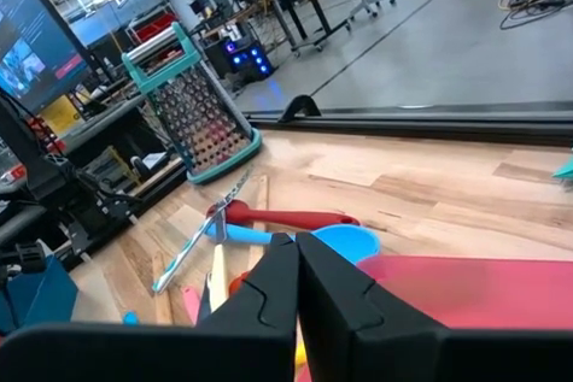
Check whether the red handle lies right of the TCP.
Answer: yep
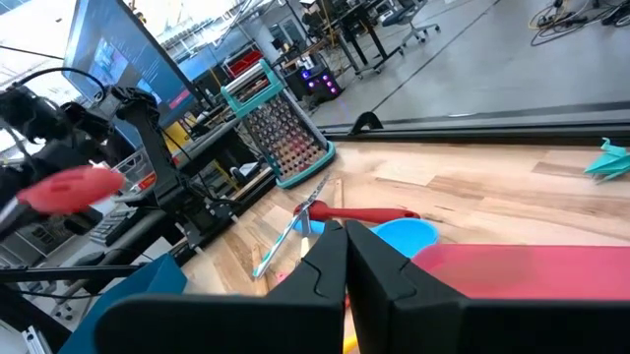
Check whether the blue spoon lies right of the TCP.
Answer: yep
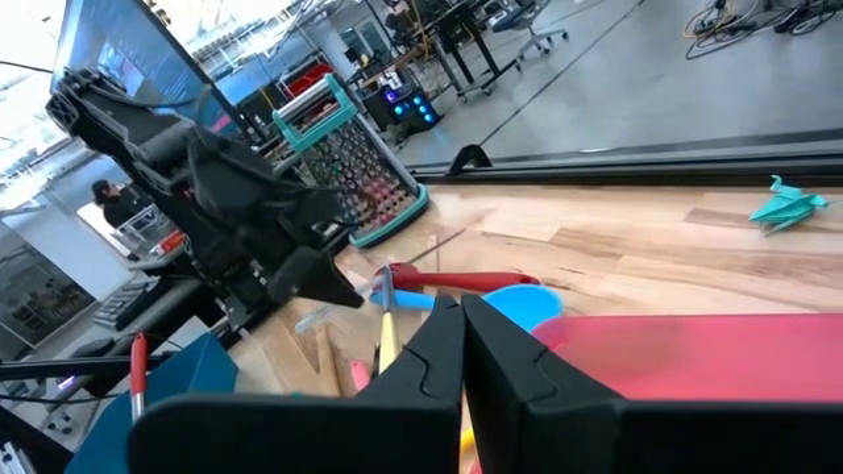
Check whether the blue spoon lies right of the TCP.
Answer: yep
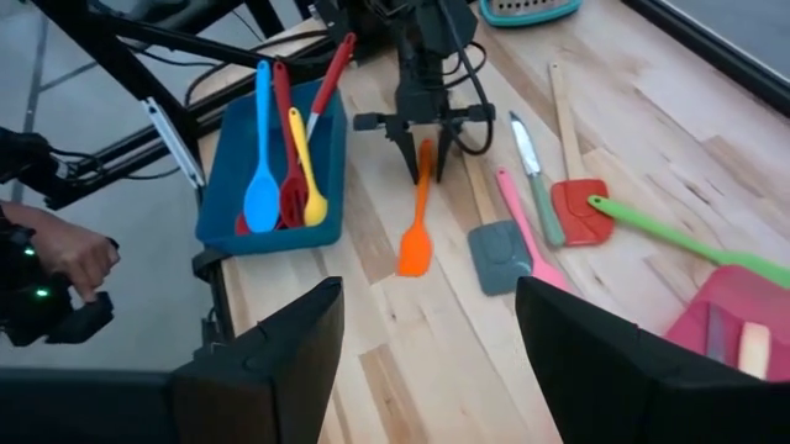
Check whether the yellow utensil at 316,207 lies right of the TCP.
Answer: nope
